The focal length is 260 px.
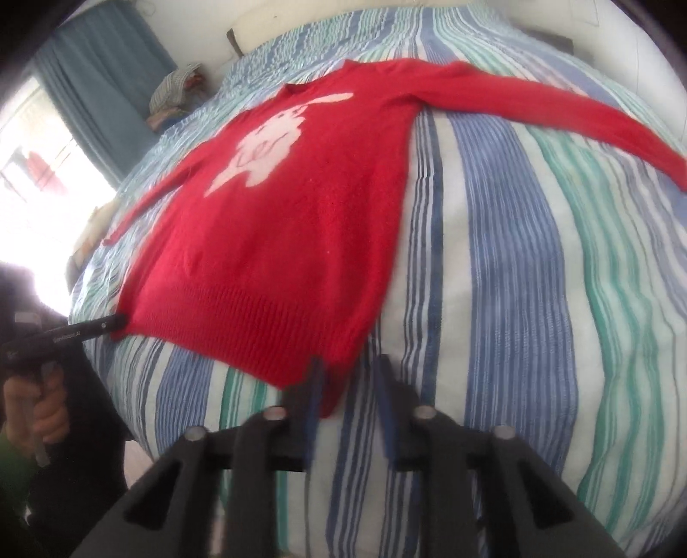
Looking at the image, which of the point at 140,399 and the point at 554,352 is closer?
the point at 554,352

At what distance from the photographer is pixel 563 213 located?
10.5 cm

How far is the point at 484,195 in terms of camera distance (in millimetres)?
130

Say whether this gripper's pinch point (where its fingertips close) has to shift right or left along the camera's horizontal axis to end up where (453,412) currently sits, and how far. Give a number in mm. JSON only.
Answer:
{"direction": "right", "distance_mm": 41}

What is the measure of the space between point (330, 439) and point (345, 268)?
0.082 meters

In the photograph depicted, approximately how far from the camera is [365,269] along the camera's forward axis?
12.9cm

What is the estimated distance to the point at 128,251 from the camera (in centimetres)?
30.4

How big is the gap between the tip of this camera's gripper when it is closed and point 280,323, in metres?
0.042

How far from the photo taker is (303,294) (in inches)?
5.33

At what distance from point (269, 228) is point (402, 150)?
11.0cm

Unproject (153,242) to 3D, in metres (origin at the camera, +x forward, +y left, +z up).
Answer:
(0.263, 0.244, 0.064)

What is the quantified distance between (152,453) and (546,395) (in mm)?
240

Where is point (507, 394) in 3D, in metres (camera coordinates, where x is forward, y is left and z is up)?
(0.085, -0.064, -0.040)

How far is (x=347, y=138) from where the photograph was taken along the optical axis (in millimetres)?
200

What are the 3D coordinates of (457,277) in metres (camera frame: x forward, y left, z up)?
(0.115, -0.051, 0.008)

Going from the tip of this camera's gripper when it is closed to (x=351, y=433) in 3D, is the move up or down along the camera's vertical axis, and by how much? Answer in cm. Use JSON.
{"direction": "down", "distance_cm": 2.3}

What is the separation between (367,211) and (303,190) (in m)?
0.060

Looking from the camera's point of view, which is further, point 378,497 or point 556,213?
point 556,213

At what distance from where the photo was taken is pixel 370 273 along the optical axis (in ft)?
0.418

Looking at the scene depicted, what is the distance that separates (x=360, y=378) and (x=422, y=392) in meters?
0.028

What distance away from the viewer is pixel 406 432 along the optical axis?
7.0 centimetres

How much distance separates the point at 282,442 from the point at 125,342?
23.9 centimetres

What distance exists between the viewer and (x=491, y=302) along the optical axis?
4.09 inches

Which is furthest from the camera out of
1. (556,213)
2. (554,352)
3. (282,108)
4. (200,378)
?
(282,108)

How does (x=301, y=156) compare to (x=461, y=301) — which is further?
(x=301, y=156)

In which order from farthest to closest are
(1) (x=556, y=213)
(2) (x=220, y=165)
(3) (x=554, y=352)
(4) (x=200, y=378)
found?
(2) (x=220, y=165), (4) (x=200, y=378), (1) (x=556, y=213), (3) (x=554, y=352)

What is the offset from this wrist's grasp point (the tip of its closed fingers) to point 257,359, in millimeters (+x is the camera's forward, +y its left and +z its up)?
(2, 48, 2)
